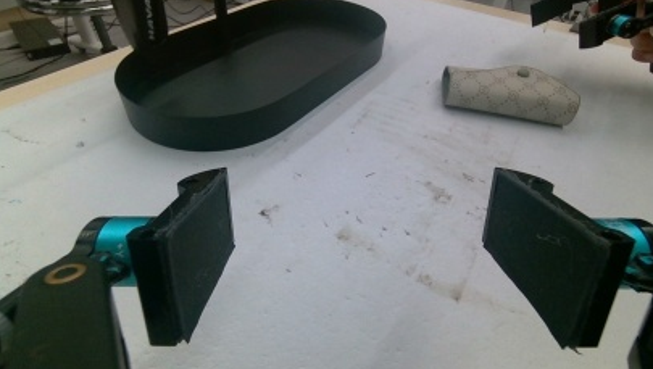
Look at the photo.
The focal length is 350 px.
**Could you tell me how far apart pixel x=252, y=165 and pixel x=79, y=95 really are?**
Approximately 18.6 cm.

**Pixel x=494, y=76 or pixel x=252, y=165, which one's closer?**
Pixel x=252, y=165 is closer to the camera.

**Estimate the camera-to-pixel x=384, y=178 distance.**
Approximately 24.8 cm.

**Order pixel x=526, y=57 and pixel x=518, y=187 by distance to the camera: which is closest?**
Pixel x=518, y=187 is closer to the camera.

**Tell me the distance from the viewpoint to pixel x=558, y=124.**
30.7 cm.

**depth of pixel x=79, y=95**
Looks like 30.5 cm.

